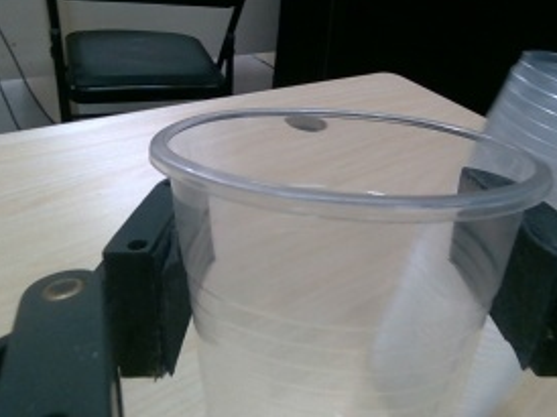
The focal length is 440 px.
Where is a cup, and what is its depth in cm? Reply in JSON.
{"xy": [346, 247], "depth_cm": 6.0}
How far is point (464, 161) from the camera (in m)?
0.107
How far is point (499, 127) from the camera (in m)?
0.168
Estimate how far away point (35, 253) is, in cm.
28.2
